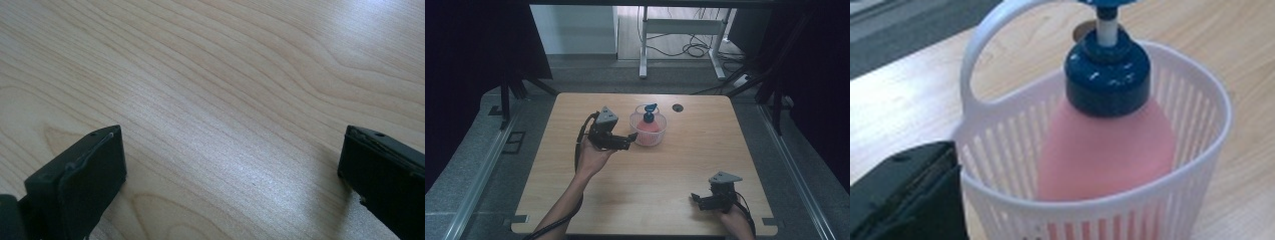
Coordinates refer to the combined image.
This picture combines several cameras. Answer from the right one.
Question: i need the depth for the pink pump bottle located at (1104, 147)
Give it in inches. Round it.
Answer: approx. 9 inches

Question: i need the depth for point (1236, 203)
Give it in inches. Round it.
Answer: approx. 13 inches

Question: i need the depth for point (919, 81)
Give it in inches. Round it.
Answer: approx. 17 inches

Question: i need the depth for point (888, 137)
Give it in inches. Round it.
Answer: approx. 16 inches

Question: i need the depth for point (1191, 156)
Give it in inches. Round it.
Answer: approx. 12 inches

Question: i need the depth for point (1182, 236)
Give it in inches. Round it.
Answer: approx. 11 inches

